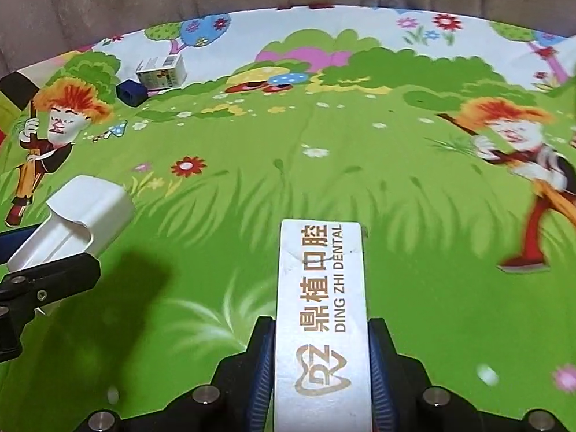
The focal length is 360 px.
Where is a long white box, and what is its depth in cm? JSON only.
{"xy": [321, 327], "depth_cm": 11.0}
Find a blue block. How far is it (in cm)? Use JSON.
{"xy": [130, 90], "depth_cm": 45.0}
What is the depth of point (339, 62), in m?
0.46
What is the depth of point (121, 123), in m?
0.41
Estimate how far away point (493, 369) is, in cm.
17.6
